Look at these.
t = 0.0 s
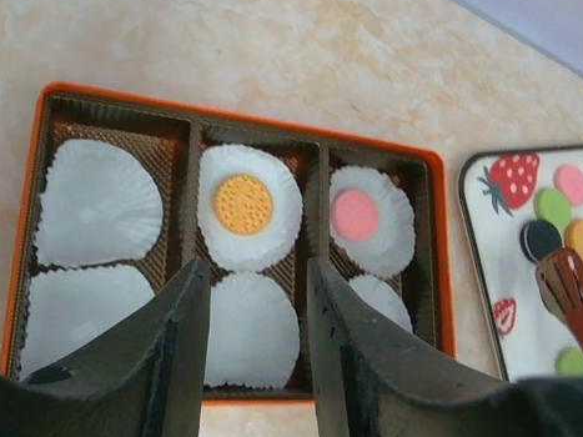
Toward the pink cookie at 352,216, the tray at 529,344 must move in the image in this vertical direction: up.
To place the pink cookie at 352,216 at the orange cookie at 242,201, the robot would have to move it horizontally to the left in the image.
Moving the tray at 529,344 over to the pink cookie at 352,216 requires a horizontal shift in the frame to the left.
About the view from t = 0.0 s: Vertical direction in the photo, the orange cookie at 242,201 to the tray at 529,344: down.
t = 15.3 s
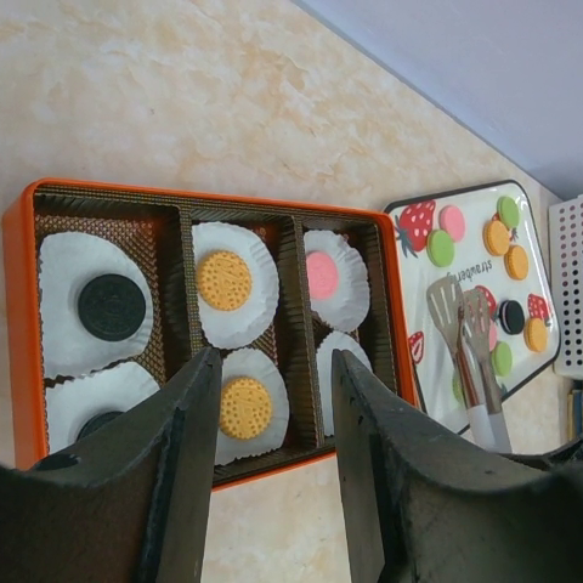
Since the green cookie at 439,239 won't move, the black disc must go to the right in the image to meet it.
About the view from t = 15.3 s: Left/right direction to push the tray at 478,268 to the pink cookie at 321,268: left.
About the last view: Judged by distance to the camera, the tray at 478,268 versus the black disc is farther.
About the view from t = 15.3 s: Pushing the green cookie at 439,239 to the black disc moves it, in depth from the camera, closer
